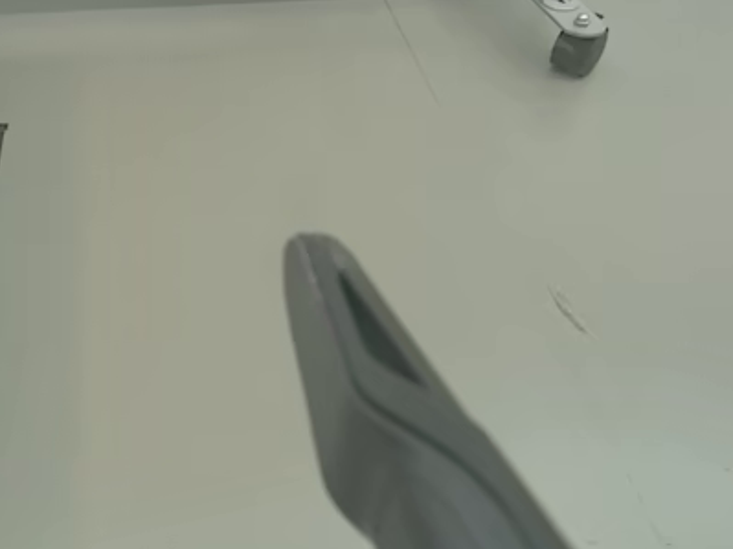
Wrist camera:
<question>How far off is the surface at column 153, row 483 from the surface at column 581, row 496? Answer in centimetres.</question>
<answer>26.5 centimetres</answer>
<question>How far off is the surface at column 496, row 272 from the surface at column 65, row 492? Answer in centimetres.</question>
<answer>38.4 centimetres</answer>
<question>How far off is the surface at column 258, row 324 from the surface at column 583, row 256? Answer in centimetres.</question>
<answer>27.5 centimetres</answer>
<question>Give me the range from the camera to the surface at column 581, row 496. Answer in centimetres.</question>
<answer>63.9 centimetres</answer>
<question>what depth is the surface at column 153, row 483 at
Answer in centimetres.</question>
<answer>57.7 centimetres</answer>
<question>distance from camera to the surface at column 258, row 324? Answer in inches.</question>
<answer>27.1 inches</answer>
